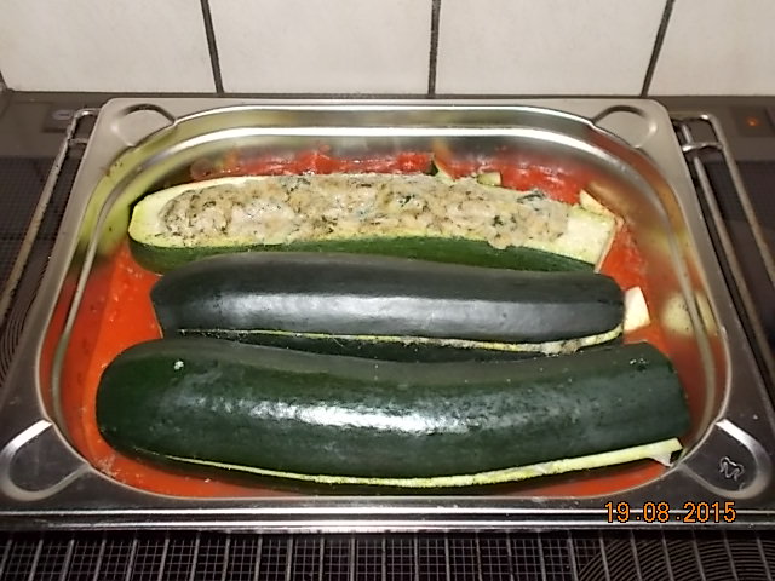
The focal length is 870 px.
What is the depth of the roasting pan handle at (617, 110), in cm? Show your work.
Edge pixels: (603, 109), (652, 137)
Physical size ~ 3.2 cm
Apparent size = sqrt((652 - 603)**2 + (137 - 109)**2) = 56 px
Depth = focal length * physical size / apparent size = 870 * 3.2 / 56 = 49.7 cm
